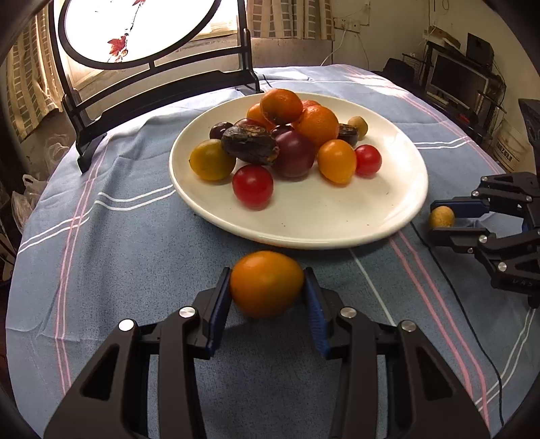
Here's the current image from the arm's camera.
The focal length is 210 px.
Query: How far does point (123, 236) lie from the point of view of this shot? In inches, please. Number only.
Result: 6.1
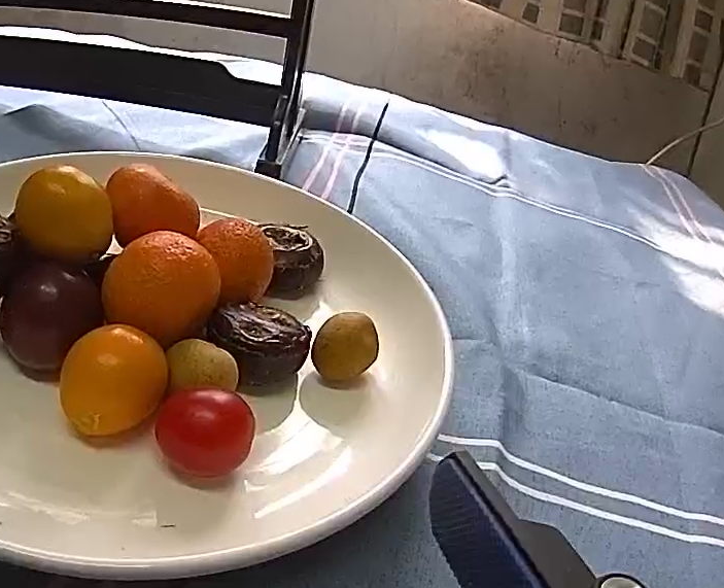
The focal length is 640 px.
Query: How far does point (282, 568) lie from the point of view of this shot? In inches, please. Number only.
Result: 7.2
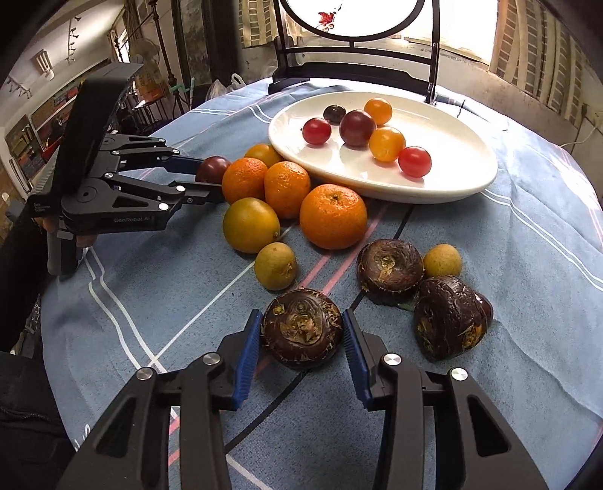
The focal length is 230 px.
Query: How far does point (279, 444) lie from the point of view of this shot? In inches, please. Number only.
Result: 3.4
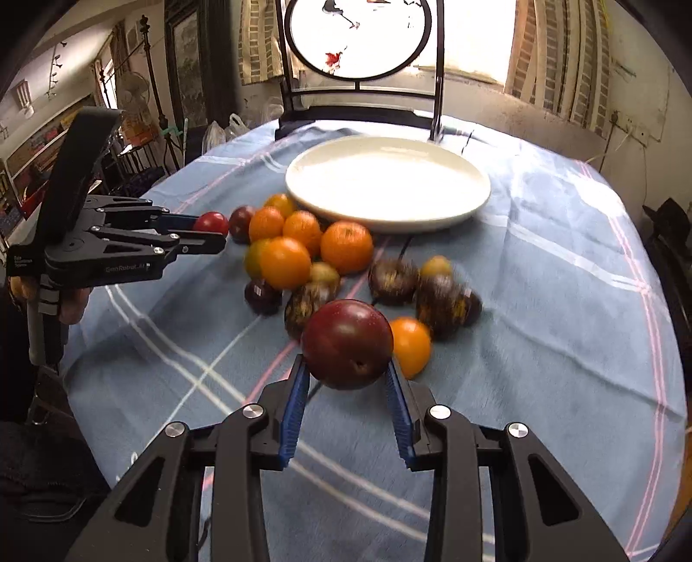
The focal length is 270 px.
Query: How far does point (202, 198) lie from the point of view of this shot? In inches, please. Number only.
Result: 12.7
